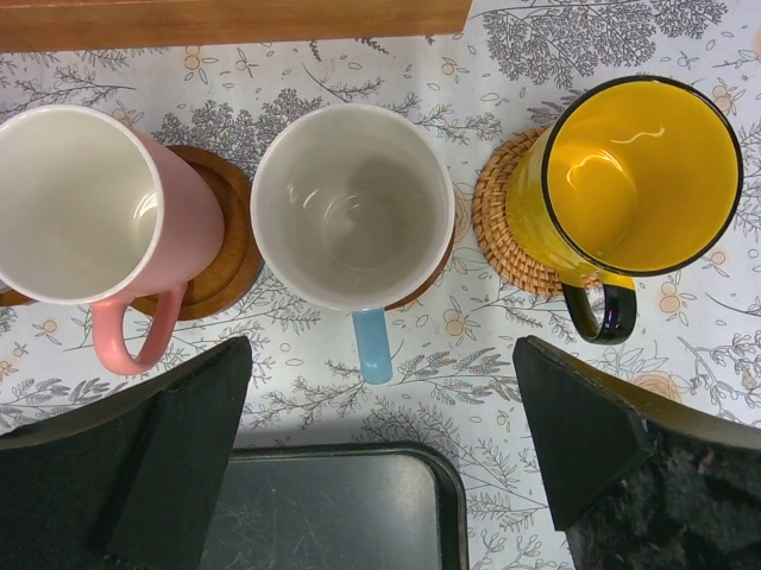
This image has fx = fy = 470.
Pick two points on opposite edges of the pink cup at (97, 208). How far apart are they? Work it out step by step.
True size ~ 7.8 cm
Edges: (48, 302), (138, 133)
Apparent size = sqrt((138 - 48)**2 + (302 - 133)**2) = 191 px
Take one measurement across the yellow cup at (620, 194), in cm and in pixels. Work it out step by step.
True size ~ 8.6 cm
Edges: (549, 128), (692, 261)
Apparent size = sqrt((692 - 549)**2 + (261 - 128)**2) = 195 px
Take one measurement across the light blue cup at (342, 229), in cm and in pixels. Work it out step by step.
True size ~ 8.2 cm
Edges: (312, 302), (392, 113)
Apparent size = sqrt((392 - 312)**2 + (302 - 113)**2) = 205 px
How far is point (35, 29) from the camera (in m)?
0.269
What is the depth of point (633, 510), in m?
0.079
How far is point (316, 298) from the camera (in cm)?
18.7
